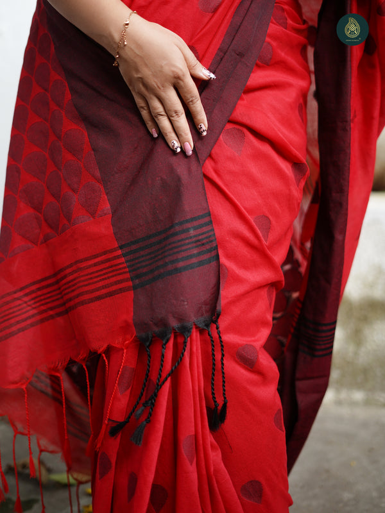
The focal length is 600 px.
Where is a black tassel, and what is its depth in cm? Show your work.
Pixel: (222, 372)
Opposite edges: (216, 316), (224, 421)
Span in pixels = sqrt((224 - 216)^2 + (421 - 316)^2) = 105 px
True span: about 11.5 cm
Distance from the camera = focal length * true span / span in pixels = 600 * 11.5 / 105 = 65.7 cm
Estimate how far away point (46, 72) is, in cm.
75.4
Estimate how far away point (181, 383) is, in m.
0.641
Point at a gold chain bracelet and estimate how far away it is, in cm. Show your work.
Pixel: (122, 37)
Opposite edges: (113, 65), (131, 11)
Span in pixels = sqrt((131 - 113)^2 + (65 - 11)^2) = 57 px
True span: about 6.1 cm
Distance from the camera = focal length * true span / span in pixels = 600 * 6.1 / 57 = 64.2 cm
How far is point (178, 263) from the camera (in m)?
0.644
